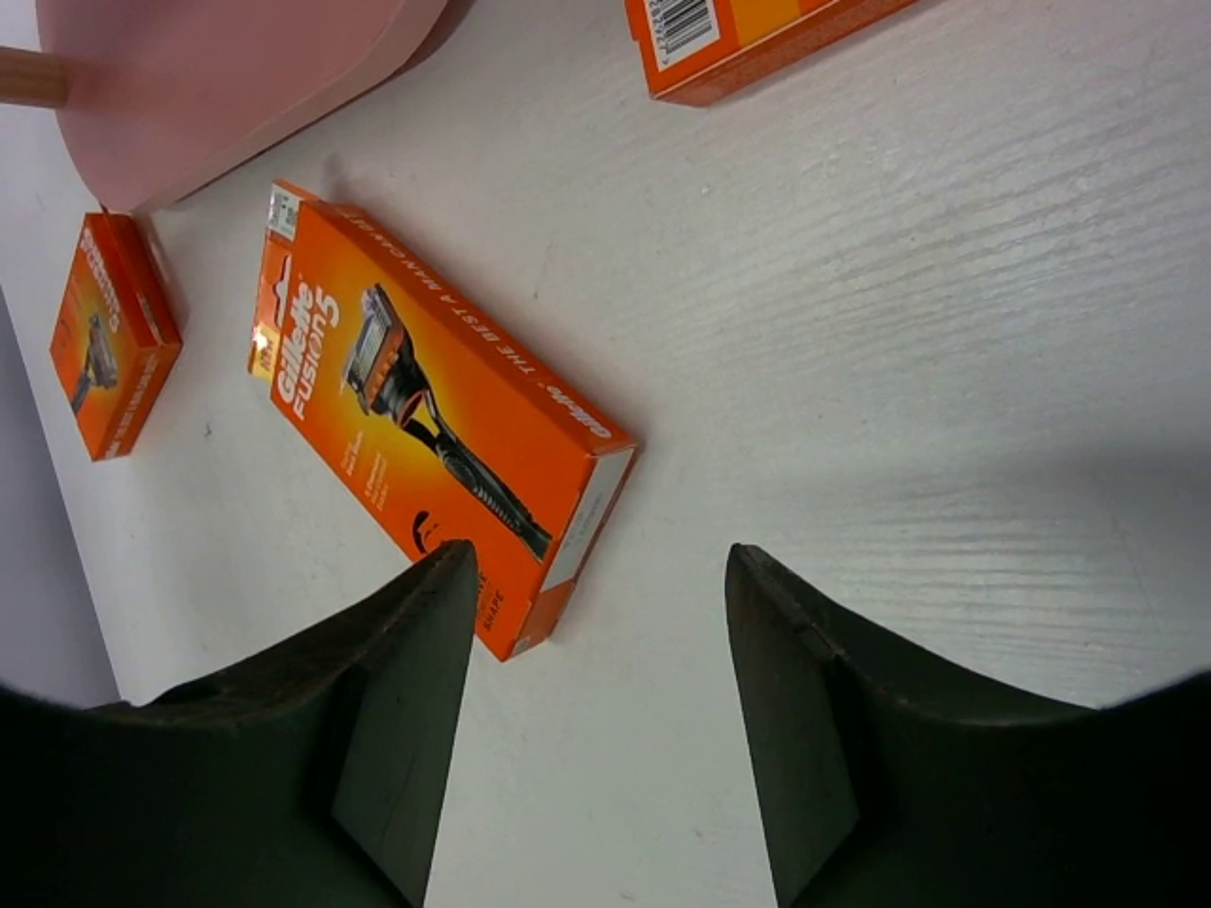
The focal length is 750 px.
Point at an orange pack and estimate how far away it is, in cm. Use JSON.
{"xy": [116, 341], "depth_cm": 47.0}
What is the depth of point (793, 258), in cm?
19.3
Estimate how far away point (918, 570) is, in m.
0.188
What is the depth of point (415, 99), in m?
0.276
